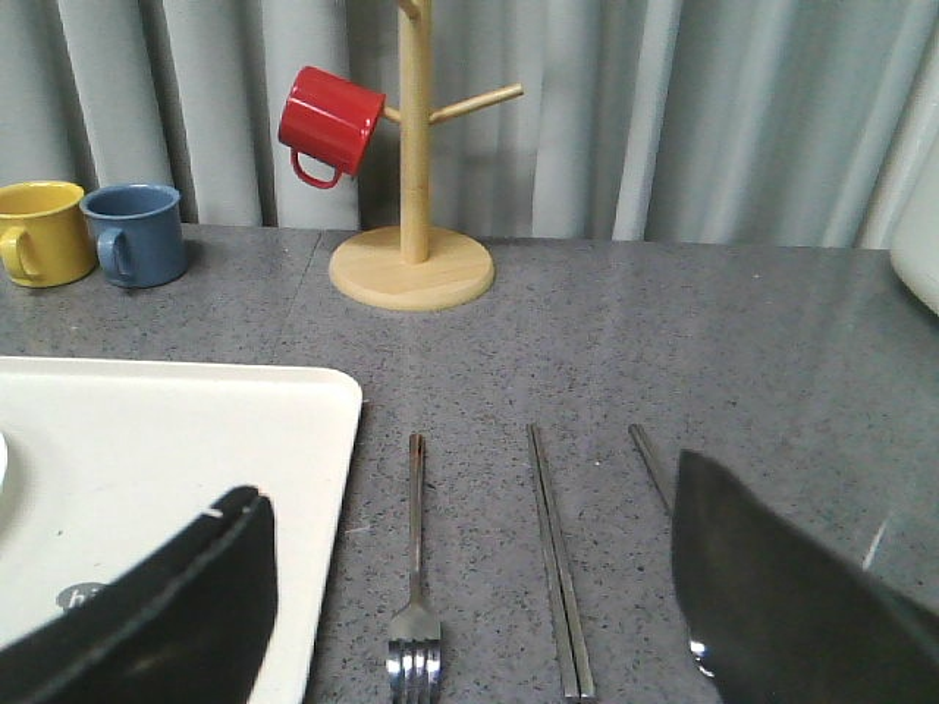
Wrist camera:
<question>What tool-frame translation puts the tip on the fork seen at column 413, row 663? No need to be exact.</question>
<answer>Left by 1 inch; down by 7 inches; forward by 6 inches.</answer>
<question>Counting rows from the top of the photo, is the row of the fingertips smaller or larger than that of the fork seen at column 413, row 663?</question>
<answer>The row number is smaller for the fingertips.</answer>
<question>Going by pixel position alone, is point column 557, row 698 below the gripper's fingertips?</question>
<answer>Yes.</answer>
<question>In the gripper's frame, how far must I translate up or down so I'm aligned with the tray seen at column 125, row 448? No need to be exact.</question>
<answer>The up/down move of the end effector in its own frame that lines it up with the tray seen at column 125, row 448 is 6 inches down.</answer>
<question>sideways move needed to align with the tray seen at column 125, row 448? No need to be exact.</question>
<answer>Left by 8 inches.</answer>
